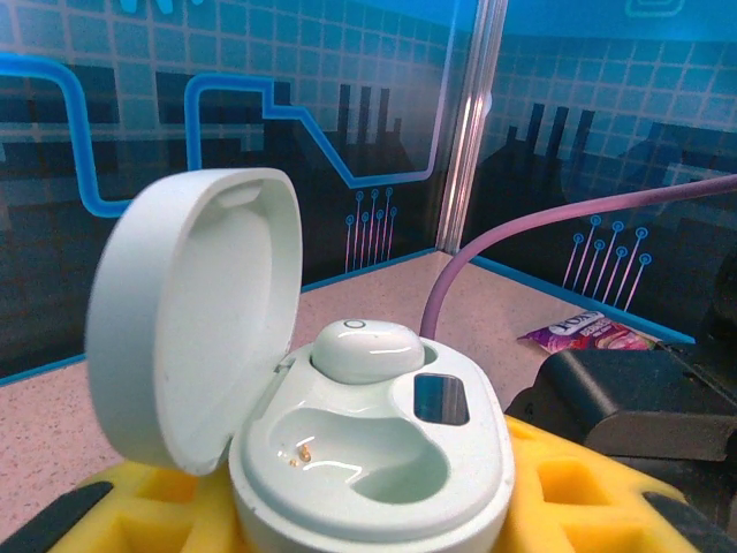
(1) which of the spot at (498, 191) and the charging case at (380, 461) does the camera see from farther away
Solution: The spot at (498, 191), by depth.
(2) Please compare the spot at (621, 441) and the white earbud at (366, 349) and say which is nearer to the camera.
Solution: Pretty sure it's the white earbud at (366, 349).
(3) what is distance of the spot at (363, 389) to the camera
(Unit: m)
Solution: It's 0.075 m away.
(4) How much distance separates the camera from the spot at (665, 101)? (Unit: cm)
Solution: Roughly 65.9 cm from the viewpoint.
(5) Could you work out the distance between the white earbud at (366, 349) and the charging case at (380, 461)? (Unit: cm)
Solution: Best guess: 2.1 cm.
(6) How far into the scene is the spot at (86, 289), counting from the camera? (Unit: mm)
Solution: 494 mm from the camera.
